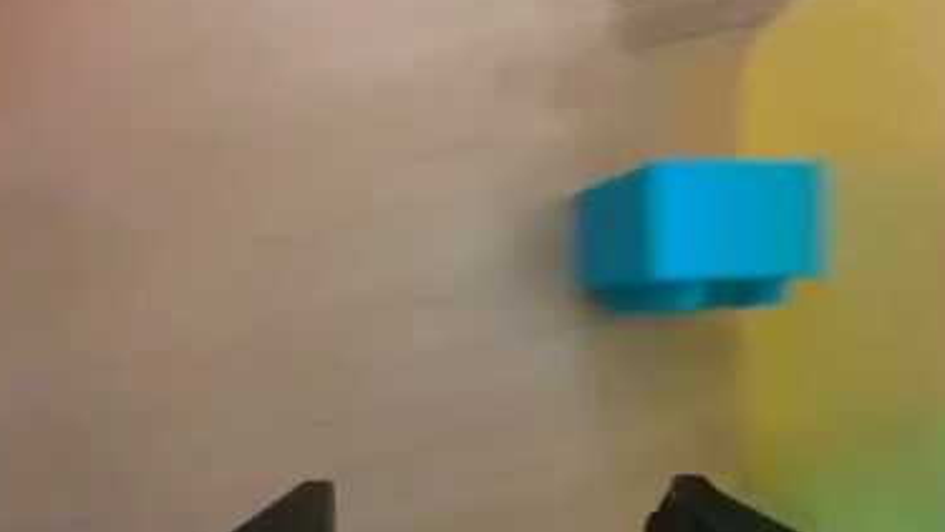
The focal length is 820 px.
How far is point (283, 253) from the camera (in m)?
0.148
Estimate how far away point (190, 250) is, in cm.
14.4
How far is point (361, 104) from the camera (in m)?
0.150
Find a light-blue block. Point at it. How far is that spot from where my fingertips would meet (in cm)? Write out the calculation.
Where the fingertips would meet: at (495, 511), depth ≈ 11.0 cm
Light-blue block: at (696, 238), depth ≈ 13.0 cm
Forward = object depth − fingertip depth = 13.0 − 11.0 = 2.0 cm
Right of the fingertips ≈ 3.4 cm
Down from the fingertips ≈ -4.0 cm
Distance = √(forward² + right² + down²) = √(2.0² + 3.4² + (-4.0)²) = 5.6 cm
